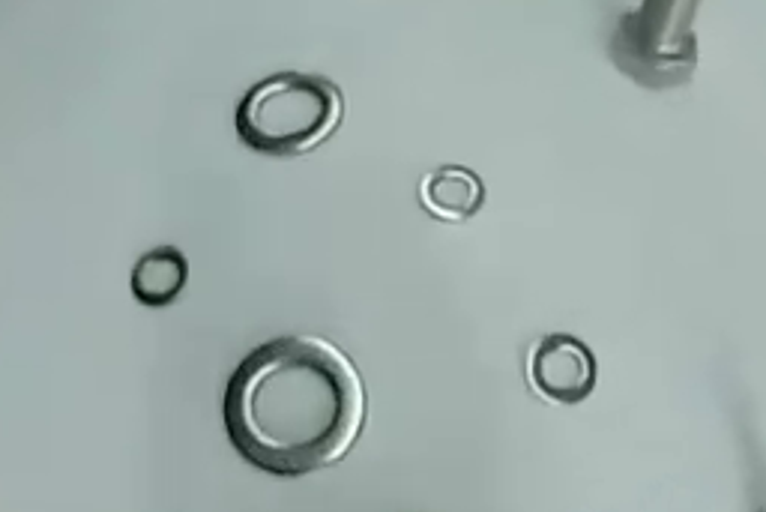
How wide is the small washer @ <288, 82> from the gripper's point of view? 3.4 centimetres
